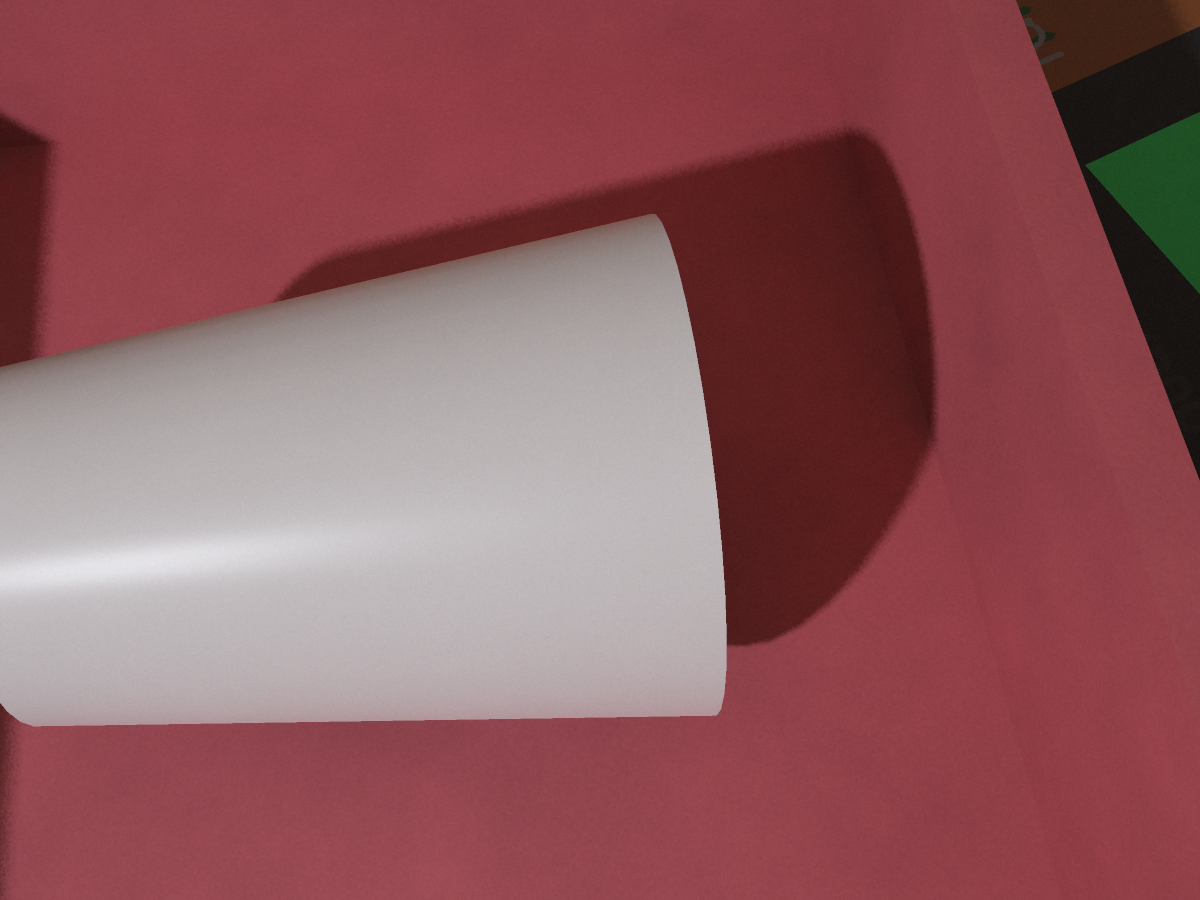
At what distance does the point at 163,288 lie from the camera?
0.973 feet

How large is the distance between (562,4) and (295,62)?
6.3cm

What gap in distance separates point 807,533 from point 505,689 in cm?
9.0

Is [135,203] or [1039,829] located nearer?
[1039,829]

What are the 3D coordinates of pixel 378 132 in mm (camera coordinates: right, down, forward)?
(-53, -76, 317)

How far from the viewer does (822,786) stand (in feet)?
0.803

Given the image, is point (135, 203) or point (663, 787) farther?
point (135, 203)

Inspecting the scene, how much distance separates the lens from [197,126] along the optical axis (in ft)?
1.042

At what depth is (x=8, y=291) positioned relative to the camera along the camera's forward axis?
0.296 meters

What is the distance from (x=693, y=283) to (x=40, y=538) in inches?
6.11

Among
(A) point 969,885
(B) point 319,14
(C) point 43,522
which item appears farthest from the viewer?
(B) point 319,14

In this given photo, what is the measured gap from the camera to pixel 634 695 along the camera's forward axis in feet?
0.668

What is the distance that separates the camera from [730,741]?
0.249 meters

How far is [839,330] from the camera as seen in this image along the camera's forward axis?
290 mm

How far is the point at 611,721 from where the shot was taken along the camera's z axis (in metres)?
0.250

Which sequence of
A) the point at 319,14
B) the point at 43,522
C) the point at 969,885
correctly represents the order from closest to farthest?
the point at 43,522
the point at 969,885
the point at 319,14

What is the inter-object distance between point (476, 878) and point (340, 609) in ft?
0.239

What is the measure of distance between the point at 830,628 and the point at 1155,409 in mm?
82

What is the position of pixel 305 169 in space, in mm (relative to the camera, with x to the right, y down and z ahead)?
(-70, -66, 312)

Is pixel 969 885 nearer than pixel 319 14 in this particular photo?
Yes

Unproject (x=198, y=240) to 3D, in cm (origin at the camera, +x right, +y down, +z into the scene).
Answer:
(-9.2, -4.8, 30.3)

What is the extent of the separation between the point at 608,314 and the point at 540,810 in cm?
10.1

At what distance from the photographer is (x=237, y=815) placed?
243mm
